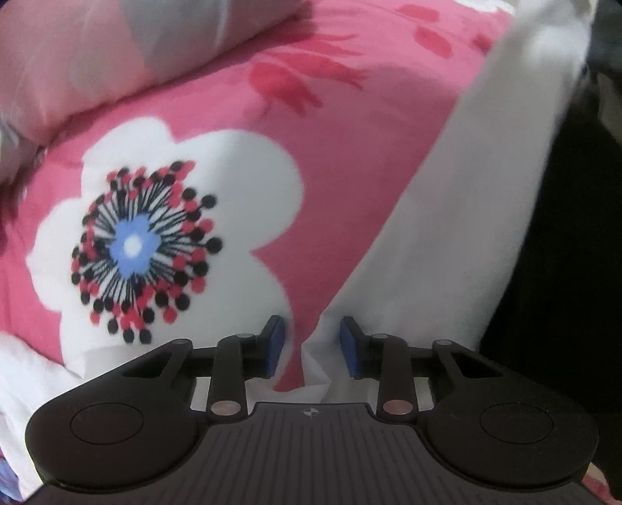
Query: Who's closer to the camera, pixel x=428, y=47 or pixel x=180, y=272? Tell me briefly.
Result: Should be pixel x=180, y=272.
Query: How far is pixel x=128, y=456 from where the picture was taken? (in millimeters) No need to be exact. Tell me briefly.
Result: 40 mm from the camera.
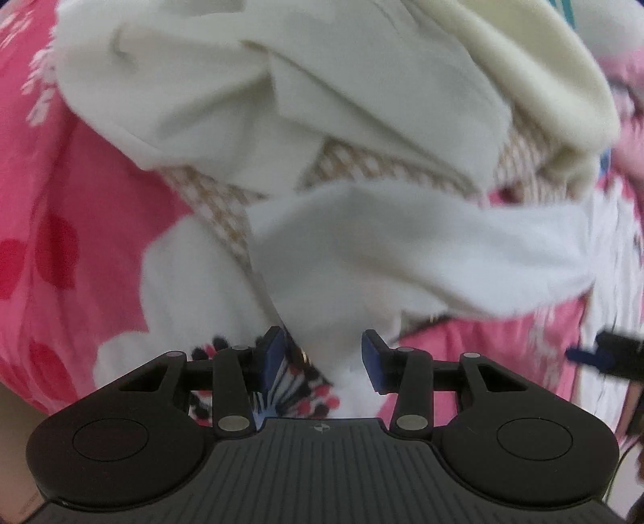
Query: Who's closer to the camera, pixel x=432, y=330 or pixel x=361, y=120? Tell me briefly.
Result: Should be pixel x=361, y=120.
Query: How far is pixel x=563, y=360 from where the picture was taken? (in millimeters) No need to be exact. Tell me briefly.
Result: 249 mm from the camera.
